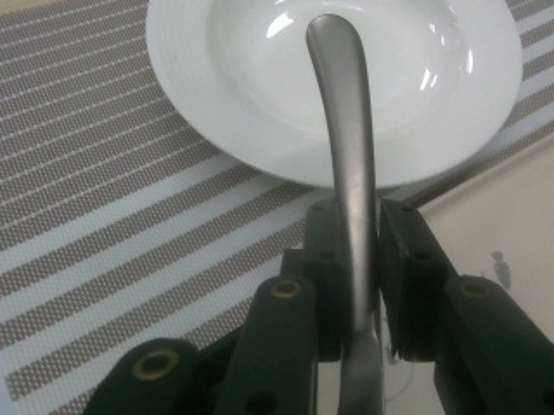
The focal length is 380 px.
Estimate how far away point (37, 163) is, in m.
0.196
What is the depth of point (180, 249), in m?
0.186
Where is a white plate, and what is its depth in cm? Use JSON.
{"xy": [231, 61], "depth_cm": 21.7}
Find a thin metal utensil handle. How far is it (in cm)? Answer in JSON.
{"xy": [333, 38], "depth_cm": 10.8}
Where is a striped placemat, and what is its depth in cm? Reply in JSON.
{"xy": [128, 232], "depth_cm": 18.7}
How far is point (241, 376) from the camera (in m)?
0.051
